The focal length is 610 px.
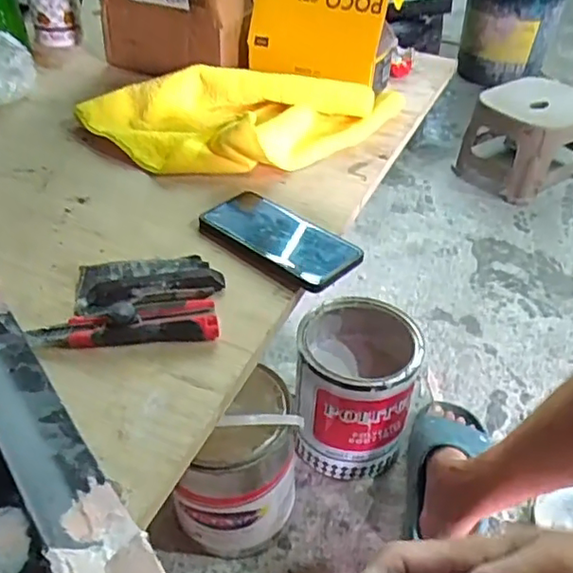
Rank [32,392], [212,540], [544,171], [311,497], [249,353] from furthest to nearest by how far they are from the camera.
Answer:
[544,171], [311,497], [212,540], [249,353], [32,392]

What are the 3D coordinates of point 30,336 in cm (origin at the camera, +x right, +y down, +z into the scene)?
(-21.1, 4.2, 50.2)

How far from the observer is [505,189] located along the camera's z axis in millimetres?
1439

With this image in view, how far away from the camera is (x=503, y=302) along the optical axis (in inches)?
46.40

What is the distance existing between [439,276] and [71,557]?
3.291 ft

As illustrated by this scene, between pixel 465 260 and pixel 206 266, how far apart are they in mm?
824

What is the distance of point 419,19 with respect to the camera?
1619mm

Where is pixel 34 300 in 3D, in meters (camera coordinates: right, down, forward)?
(-0.226, 0.013, 0.546)

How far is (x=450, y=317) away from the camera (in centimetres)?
113.0

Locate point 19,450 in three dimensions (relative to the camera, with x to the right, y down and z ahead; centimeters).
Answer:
(-17.8, 10.9, 40.2)

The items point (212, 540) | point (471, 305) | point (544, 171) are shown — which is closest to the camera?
point (212, 540)

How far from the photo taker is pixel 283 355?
104.8 centimetres

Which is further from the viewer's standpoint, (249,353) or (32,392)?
(249,353)

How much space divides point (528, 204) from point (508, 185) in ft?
0.211

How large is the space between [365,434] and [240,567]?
0.769 feet

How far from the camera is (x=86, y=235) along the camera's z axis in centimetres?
62.7

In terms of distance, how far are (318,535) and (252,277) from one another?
0.412 meters

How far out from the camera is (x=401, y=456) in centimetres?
91.0

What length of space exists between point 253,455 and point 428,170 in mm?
1081

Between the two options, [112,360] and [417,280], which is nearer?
[112,360]

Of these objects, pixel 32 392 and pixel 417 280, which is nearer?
pixel 32 392

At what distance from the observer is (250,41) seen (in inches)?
35.14

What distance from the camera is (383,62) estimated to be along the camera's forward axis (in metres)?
0.871
